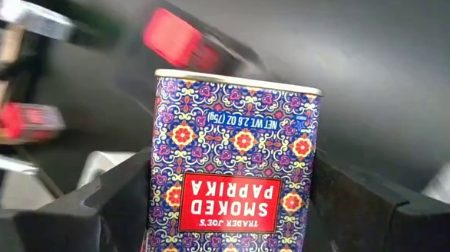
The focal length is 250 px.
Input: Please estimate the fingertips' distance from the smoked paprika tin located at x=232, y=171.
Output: Roughly 0.020 meters.
